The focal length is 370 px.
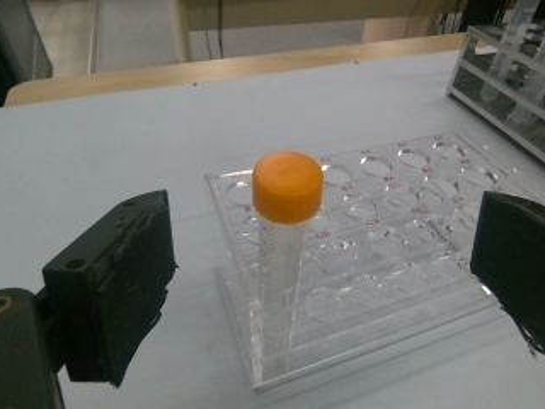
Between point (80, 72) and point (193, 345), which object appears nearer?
point (193, 345)

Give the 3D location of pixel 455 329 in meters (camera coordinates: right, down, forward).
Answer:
(0.102, 0.070, 0.202)

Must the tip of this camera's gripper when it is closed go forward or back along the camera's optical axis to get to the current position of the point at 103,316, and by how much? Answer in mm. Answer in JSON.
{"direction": "back", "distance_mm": 46}

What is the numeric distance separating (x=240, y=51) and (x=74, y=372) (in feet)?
7.432

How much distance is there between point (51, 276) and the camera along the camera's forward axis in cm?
6.4

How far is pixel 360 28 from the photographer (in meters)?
2.437

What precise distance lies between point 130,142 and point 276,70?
0.769 feet

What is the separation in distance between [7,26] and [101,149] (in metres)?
1.346

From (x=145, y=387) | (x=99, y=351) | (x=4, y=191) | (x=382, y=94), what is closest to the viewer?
(x=99, y=351)

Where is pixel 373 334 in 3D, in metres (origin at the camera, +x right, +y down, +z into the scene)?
(0.054, 0.069, 0.195)

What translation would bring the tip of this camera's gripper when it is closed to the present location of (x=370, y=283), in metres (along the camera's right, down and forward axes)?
(0.026, 0.024, 0.034)

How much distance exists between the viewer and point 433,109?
0.375m

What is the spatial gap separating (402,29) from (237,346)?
1903mm

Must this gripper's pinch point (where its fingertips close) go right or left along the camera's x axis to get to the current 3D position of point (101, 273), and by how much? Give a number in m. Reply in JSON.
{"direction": "left", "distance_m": 0.044}

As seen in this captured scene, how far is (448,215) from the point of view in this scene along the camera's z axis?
16.8 centimetres

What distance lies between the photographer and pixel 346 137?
1.107 ft

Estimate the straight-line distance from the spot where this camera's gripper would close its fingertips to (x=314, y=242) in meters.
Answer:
0.042

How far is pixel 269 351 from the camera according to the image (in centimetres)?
16.5

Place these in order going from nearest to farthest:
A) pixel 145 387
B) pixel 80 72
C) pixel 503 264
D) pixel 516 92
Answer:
pixel 503 264 < pixel 145 387 < pixel 516 92 < pixel 80 72

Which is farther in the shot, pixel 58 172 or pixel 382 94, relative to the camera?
pixel 382 94

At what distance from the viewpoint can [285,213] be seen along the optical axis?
0.341 feet

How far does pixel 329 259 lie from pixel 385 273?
0.023 metres

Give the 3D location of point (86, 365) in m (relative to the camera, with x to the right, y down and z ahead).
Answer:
(-0.035, 0.030, 0.070)

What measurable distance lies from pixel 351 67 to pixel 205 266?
32.8 cm

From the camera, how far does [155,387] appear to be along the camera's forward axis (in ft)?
0.584

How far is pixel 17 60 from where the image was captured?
51.26 inches

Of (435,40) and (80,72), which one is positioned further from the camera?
(80,72)
